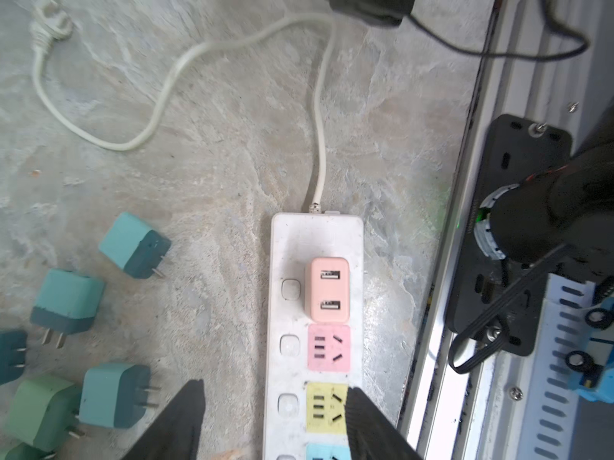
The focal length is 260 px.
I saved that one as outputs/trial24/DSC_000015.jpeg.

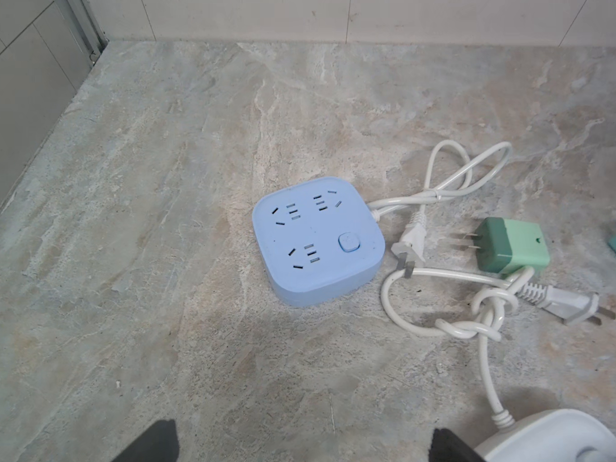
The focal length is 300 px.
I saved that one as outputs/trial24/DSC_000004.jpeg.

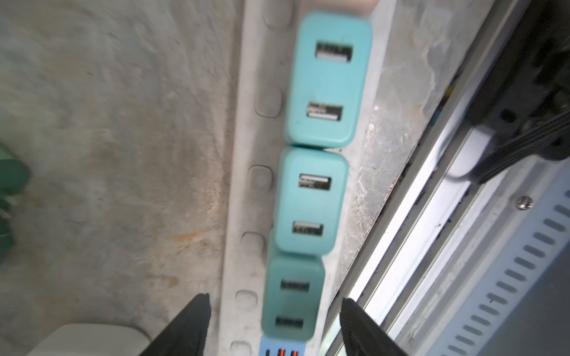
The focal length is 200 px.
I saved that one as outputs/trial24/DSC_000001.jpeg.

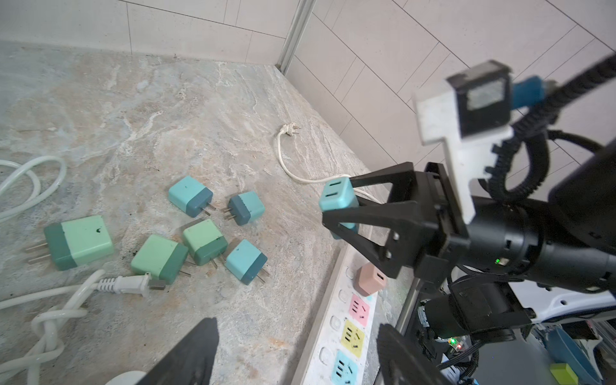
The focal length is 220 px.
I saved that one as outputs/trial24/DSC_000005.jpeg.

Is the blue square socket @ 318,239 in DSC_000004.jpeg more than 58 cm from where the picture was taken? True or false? False
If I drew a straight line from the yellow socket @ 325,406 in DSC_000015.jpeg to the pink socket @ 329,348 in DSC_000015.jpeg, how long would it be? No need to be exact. Close to 4 cm.
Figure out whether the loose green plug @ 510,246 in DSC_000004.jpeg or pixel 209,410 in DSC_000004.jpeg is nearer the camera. Pixel 209,410 in DSC_000004.jpeg is in front.
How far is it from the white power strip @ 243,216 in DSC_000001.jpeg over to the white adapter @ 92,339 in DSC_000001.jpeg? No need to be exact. Looks like 18 cm.
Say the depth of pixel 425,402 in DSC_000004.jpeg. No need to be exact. Looks like 21 cm.
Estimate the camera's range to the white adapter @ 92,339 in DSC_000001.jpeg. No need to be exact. 17 cm from the camera.
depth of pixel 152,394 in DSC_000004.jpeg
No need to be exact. The depth is 21 cm.
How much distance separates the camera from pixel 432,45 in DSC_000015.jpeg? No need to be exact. 30 cm.
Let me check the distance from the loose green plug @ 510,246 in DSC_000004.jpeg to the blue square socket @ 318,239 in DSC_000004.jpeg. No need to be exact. Roughly 16 cm.
